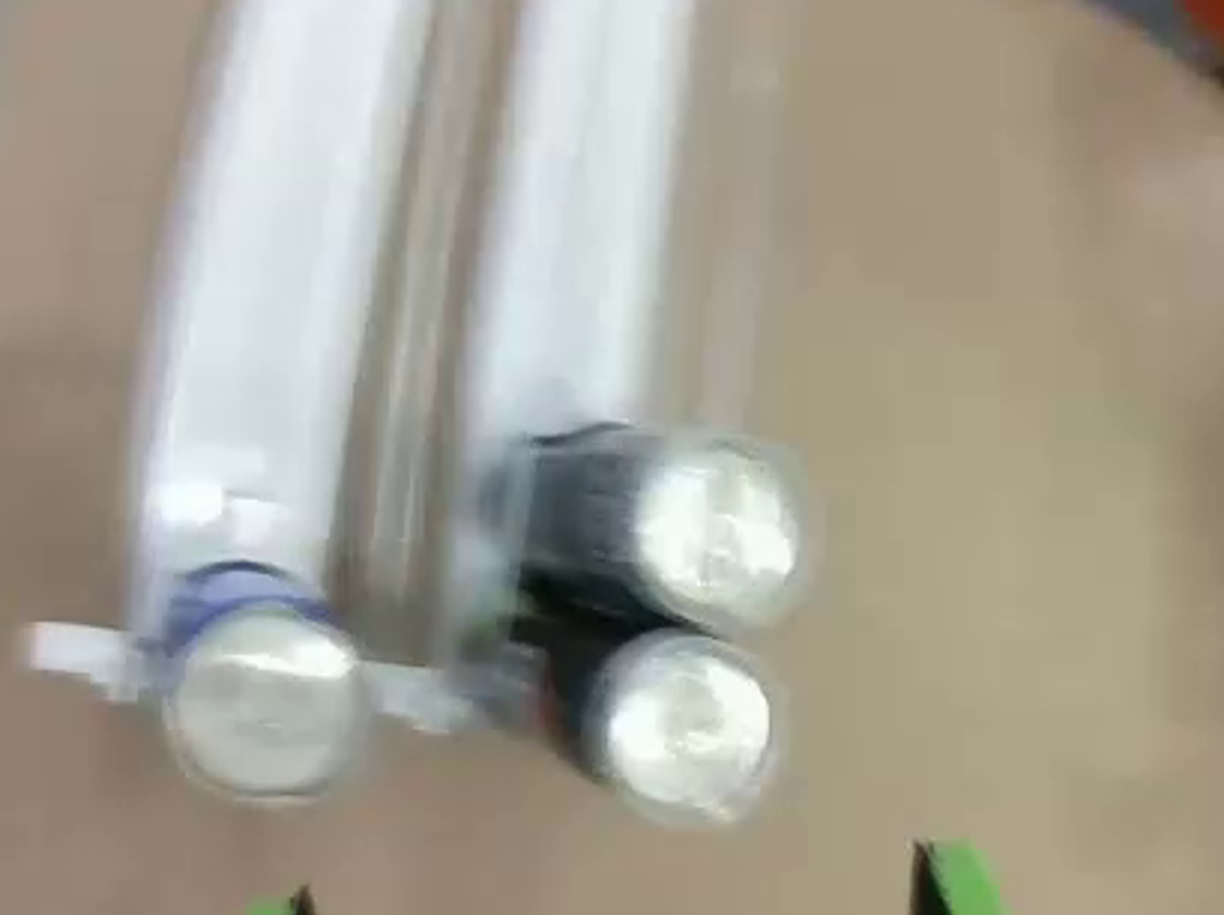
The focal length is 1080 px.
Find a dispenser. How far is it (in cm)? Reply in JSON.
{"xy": [360, 180], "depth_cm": 38.3}
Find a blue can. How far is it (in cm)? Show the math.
Position in the image: (258, 692)
Edges: (157, 683), (363, 683)
Span in the image = 363 - 157 = 206 px
Physical span ≈ 5.2 cm
Distance from the camera = focal length * physical span / span in the image = 1080 * 5.2 / 206 = 27.3 cm
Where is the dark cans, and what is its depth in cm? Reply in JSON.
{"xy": [680, 716], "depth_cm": 30.0}
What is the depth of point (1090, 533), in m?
0.569
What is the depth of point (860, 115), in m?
0.479
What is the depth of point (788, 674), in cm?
49.1
